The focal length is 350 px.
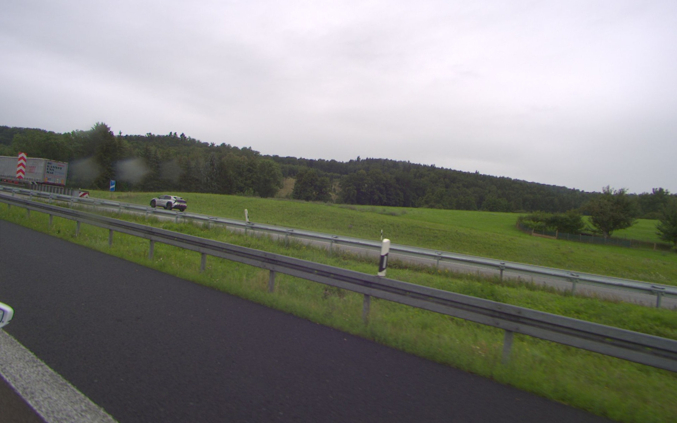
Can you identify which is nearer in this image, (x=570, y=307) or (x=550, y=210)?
(x=570, y=307)

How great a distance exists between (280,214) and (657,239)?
2051 inches

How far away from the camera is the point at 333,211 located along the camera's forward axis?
4060 centimetres

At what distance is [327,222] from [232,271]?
29.4 metres

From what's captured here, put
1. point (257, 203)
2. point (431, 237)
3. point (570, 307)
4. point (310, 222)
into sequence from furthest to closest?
1. point (257, 203)
2. point (310, 222)
3. point (431, 237)
4. point (570, 307)

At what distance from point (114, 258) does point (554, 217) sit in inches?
1937

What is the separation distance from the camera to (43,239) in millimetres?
9356

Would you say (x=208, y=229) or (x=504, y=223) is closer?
(x=208, y=229)

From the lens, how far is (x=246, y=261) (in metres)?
6.65

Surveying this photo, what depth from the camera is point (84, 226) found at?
1213 cm

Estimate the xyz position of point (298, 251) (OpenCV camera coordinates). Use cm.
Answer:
(-147, 104, 1215)

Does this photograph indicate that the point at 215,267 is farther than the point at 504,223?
No

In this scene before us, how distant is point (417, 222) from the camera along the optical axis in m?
36.4

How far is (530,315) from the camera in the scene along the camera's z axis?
6761mm

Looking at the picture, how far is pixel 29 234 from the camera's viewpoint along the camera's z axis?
9.82 metres

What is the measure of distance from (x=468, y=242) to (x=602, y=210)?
21.4 meters

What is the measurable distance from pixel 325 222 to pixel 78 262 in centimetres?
3075

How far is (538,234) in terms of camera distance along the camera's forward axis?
136ft

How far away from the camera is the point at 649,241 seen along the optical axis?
4574cm

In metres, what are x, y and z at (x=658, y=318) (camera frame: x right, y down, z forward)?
(5.91, 1.74, 6.45)

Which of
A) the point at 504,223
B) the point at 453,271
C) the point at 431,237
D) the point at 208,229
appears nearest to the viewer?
the point at 453,271

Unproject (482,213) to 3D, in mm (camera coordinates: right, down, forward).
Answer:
(25073, -1321, 61261)

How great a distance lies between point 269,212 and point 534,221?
3234cm
